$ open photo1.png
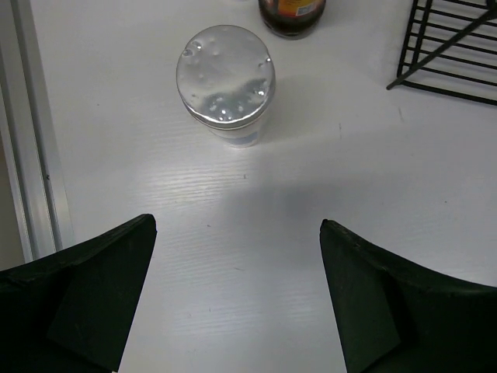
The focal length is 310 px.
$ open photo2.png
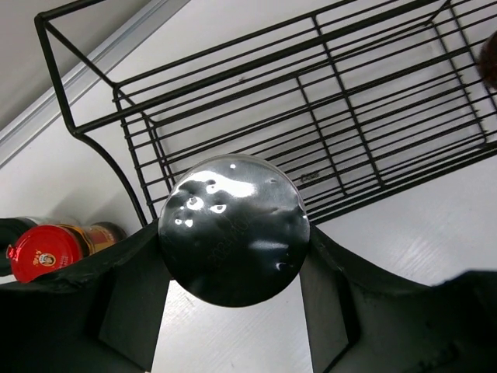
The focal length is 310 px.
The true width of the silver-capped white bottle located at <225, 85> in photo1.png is 2in.
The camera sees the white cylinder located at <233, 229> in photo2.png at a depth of 4in.
